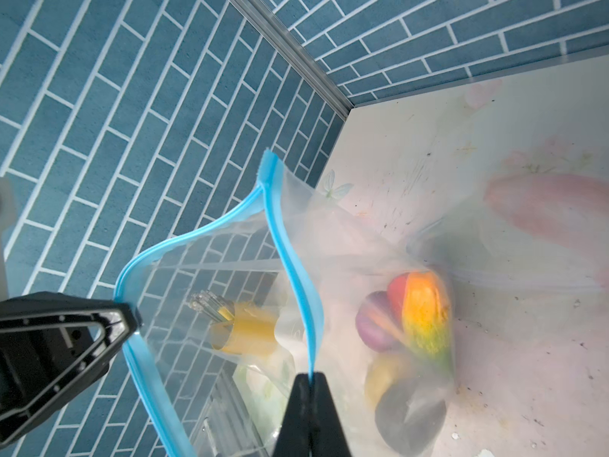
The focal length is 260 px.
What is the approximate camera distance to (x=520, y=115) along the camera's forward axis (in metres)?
0.363

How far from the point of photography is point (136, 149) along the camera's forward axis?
0.485 metres

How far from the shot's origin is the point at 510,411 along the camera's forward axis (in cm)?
25.6

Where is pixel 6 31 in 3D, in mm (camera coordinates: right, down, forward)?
(-418, -257, 380)

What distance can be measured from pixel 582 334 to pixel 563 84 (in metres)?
0.294

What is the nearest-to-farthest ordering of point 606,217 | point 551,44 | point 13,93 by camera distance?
point 606,217 < point 551,44 < point 13,93

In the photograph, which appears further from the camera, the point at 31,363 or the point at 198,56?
the point at 198,56

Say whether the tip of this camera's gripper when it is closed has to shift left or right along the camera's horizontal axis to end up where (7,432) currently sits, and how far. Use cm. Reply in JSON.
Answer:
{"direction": "left", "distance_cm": 13.1}

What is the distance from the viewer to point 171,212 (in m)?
0.536

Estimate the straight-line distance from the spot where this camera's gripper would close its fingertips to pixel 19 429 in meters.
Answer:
0.133

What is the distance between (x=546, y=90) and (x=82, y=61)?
687 millimetres

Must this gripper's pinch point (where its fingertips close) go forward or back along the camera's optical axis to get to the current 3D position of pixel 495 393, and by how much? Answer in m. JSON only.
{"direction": "forward", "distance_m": 0.178}

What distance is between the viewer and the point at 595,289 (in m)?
0.247

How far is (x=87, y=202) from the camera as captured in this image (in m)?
0.458

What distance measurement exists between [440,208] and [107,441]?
805 mm

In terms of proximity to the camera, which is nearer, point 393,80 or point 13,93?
point 13,93

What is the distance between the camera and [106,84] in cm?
44.8

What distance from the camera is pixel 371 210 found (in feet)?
1.633

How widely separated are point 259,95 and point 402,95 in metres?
0.315

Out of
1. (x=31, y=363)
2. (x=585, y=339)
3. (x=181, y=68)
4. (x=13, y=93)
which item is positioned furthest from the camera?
(x=181, y=68)

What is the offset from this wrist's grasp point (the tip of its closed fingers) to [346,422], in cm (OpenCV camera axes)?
(3.9, 11.1, 13.6)

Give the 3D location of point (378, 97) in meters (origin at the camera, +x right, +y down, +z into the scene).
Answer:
(0.181, -0.296, 0.639)

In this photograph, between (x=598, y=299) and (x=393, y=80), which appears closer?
(x=598, y=299)

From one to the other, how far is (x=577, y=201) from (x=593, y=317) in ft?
0.386

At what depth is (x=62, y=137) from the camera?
1.403 ft

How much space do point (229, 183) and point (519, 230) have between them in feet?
1.720

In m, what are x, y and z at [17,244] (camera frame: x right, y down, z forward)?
(-0.460, 0.025, 0.417)
